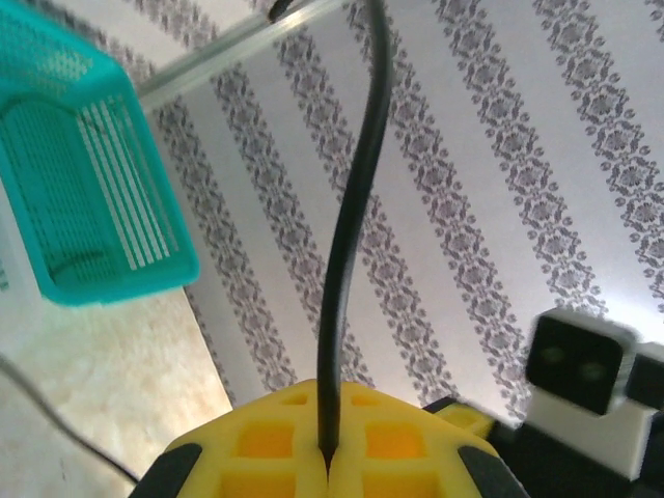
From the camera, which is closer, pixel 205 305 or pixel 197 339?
pixel 197 339

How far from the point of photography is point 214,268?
0.786m

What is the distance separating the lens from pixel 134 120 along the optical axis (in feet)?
1.968

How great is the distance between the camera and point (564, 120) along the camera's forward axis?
0.632m

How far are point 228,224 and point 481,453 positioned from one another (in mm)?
745

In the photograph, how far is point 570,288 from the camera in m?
0.654

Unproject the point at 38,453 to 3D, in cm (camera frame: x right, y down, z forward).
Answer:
(-27.9, 19.7, 39.4)

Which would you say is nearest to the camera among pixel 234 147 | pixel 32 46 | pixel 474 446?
pixel 474 446

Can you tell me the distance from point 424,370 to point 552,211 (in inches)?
13.39

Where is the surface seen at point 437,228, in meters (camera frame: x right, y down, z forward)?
(0.190, -0.040, 0.691)

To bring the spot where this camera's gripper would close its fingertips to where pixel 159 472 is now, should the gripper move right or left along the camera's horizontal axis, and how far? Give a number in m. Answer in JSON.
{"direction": "left", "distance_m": 0.024}

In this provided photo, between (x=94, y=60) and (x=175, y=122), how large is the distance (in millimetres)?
216

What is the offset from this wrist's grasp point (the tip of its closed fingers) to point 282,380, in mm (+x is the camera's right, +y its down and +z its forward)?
(-81, 208, 681)

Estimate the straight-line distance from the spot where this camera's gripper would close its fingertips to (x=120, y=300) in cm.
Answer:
39.7

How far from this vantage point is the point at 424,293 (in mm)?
706

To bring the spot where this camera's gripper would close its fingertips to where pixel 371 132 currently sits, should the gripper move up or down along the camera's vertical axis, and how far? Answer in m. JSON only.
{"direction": "up", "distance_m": 0.053}

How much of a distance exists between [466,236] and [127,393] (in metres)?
0.557

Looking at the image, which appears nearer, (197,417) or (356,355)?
(197,417)

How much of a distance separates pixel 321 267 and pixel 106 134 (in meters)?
0.402

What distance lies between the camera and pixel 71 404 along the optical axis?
44.3 cm

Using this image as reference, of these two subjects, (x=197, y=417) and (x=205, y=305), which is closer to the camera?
(x=197, y=417)

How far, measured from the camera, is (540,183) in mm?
649

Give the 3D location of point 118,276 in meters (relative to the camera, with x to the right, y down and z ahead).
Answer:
(-0.292, 0.034, 0.574)

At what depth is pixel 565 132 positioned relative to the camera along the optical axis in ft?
2.079

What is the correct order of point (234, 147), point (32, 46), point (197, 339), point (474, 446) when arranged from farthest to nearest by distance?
1. point (234, 147)
2. point (197, 339)
3. point (32, 46)
4. point (474, 446)

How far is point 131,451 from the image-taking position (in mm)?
491

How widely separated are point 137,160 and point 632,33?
0.758 m
